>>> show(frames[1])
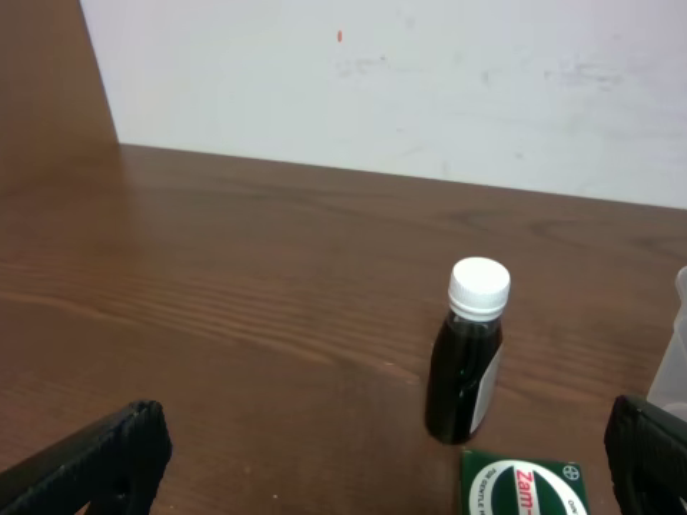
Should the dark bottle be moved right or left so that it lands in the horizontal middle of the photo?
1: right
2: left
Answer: 2
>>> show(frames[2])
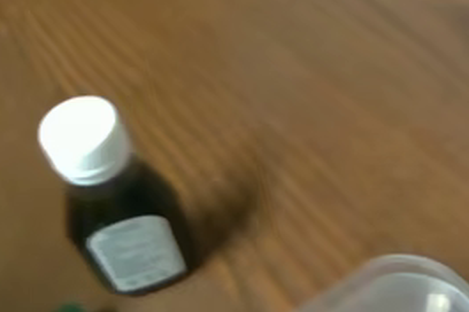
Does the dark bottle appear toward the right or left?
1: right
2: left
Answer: 2
